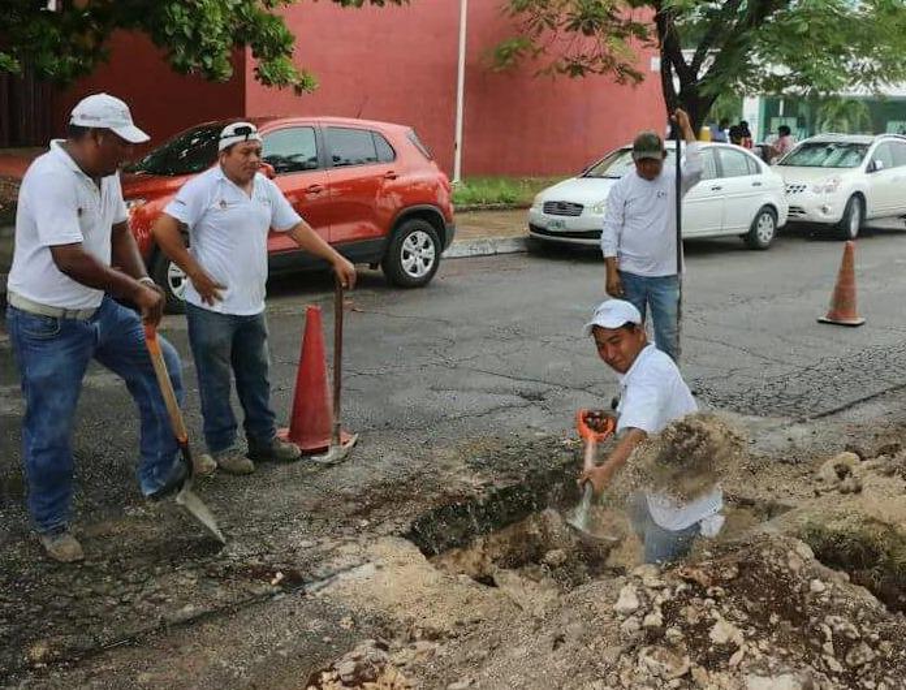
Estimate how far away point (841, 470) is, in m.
5.609
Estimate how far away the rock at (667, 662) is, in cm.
306.2
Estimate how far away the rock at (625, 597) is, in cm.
329.9
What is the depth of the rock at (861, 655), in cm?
313.5
